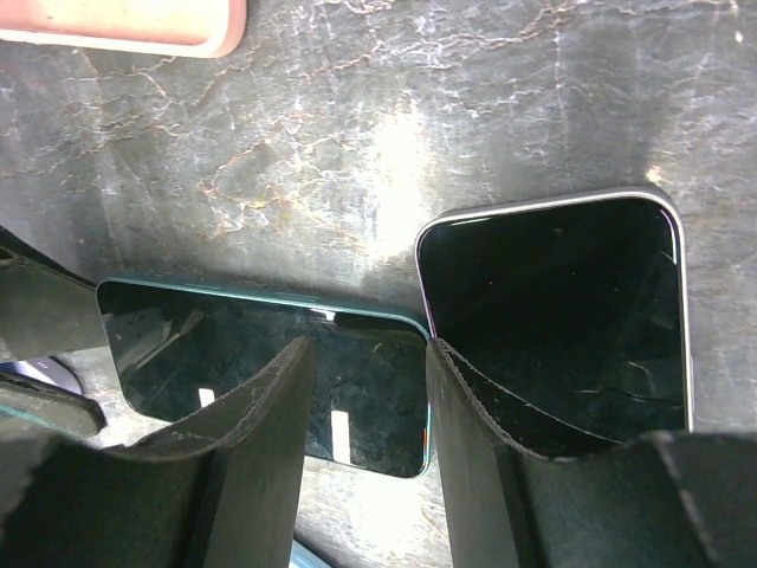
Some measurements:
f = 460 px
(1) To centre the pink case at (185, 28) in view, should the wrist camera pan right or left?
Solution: left
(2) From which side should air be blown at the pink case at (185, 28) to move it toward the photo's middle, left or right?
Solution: left
